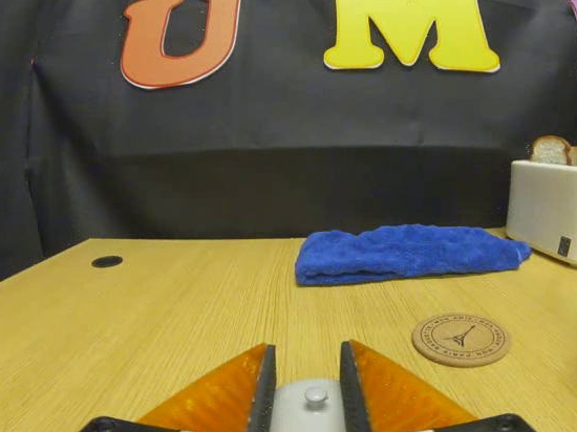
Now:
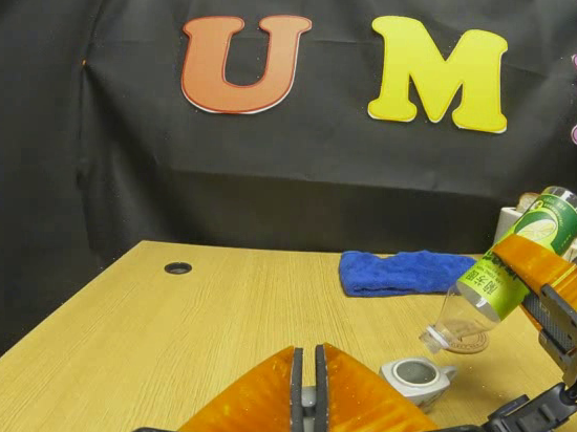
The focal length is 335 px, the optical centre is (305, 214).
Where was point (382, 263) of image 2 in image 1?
[353, 241]
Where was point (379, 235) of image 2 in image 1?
[358, 209]
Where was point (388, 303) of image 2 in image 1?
[360, 292]
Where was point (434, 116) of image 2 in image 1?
[407, 59]
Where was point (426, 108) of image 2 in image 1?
[395, 51]
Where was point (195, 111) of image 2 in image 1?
[134, 90]
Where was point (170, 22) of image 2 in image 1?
[113, 11]
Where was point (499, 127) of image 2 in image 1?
[491, 65]
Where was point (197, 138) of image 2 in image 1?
[137, 118]
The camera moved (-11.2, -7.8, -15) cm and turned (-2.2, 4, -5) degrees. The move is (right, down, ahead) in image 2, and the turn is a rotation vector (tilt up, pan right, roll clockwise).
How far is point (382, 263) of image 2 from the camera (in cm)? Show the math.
In image 1: (353, 241)
Lens distortion: too large to triangulate
Depth ≈ 62.9 cm
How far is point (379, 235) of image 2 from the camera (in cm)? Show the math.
In image 1: (358, 209)
Lens distortion: small
Without the rotation = (358, 209) rotated by (2.2, -4, 5) degrees = (335, 200)
Shift in x = 335 - 379 = -44 px
Pixels from centre = 335 - 305 = 30 px
Depth = (focal length * move right - pixels from centre * move ahead) / shift = (335 * (-11.2) - 30 * (-15)) / (-44) = (-3752 - (-450)) / (-44) = -3302 / (-44) = 75.0 cm
